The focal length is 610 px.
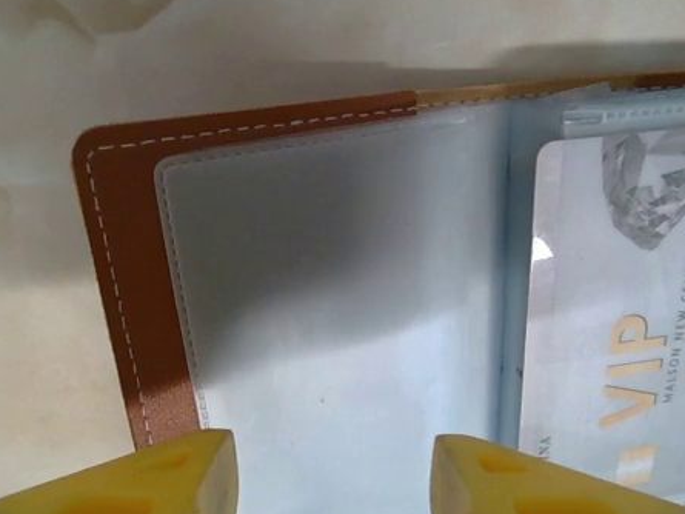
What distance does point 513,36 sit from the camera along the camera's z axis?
0.110 metres

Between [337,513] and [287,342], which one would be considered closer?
[287,342]

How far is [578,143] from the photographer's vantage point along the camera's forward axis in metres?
0.103

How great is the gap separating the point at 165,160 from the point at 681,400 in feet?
0.372

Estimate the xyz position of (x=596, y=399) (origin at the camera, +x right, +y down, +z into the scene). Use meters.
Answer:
(0.052, 0.029, 0.125)

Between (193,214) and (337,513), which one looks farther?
(337,513)

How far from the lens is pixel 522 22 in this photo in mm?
109

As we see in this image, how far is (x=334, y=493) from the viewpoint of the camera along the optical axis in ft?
0.413

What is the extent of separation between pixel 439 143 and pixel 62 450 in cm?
10.8

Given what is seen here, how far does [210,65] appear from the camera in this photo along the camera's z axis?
107 mm

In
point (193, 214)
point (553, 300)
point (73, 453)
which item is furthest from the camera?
point (73, 453)

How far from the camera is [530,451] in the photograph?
0.422 feet

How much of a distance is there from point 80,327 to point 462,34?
96 millimetres

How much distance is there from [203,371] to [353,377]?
2.9 cm

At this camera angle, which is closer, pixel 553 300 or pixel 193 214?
pixel 193 214

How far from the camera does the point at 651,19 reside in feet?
0.363

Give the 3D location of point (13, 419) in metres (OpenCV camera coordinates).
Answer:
(-0.073, 0.036, 0.133)

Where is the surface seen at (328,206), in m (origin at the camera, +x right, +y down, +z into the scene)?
(-0.002, -0.008, 0.101)

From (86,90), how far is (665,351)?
122 millimetres

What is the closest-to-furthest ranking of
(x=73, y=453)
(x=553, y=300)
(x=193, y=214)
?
(x=193, y=214) < (x=553, y=300) < (x=73, y=453)

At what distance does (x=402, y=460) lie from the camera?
12.9 centimetres

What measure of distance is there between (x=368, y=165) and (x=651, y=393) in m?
0.078

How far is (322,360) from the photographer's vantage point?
0.369 feet
